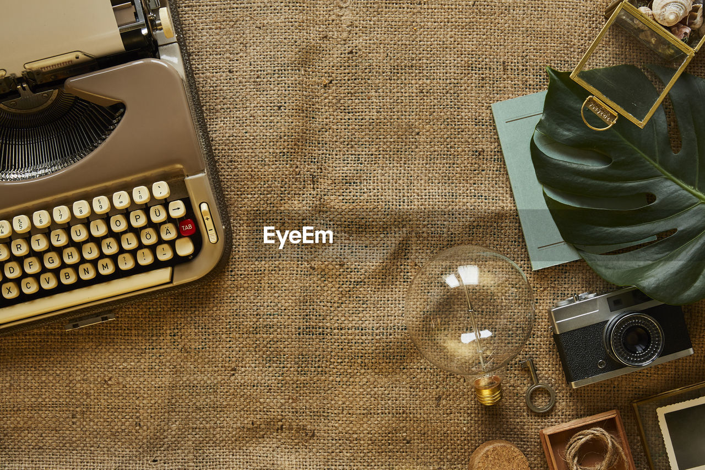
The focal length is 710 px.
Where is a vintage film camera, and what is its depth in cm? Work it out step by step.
Position in the image: (616, 334)
Endpoints: (554, 339), (687, 328)
Size in the image = √((687 − 554)² + (339 − 328)²) = 133 px
Real size ≈ 12.3 cm
Depth = focal length × real size / size in the image = 710 × 12.3 / 133 = 65.7 cm
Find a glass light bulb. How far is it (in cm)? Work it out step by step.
Position in the image: (470, 315)
Endpoints: (455, 248), (491, 403)
Size in the image = √((491 − 455)² + (403 − 248)²) = 159 px
Real size ≈ 14.1 cm
Depth = focal length × real size / size in the image = 710 × 14.1 / 159 = 63.0 cm
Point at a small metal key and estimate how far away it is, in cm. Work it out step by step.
Position in the image: (537, 387)
Endpoints: (528, 360), (545, 412)
Size in the image = √((545 − 528)² + (412 − 360)²) = 55 px
Real size ≈ 5.3 cm
Depth = focal length × real size / size in the image = 710 × 5.3 / 55 = 68.4 cm
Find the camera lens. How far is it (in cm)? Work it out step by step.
Position in the image: (634, 339)
Endpoints: (605, 328), (662, 350)
Size in the image = √((662 − 605)² + (350 − 328)²) = 61 px
Real size ≈ 5.6 cm
Depth = focal length × real size / size in the image = 710 × 5.6 / 61 = 65.2 cm
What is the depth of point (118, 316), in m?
0.69
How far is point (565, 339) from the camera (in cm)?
65.6
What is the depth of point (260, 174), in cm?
68.6
